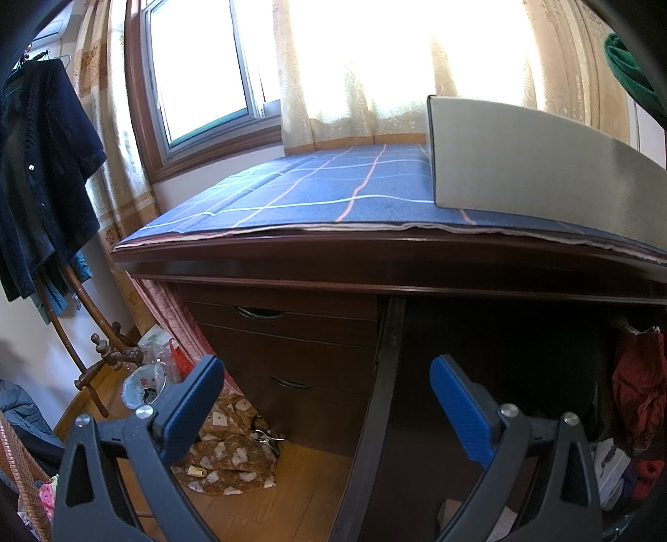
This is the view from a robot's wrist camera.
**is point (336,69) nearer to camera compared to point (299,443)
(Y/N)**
Y.

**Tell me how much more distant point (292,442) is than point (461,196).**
Roughly 51.4 cm.

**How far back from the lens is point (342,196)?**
Roughly 22.1 cm.

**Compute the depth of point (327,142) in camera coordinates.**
Roughly 64.5 cm.

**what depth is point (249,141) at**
Roughly 72.3 cm.

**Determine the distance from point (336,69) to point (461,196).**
Roughly 59.6 cm.

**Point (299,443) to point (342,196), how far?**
Roughly 72.2 cm.

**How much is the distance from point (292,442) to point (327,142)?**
Roughly 89.6 cm.

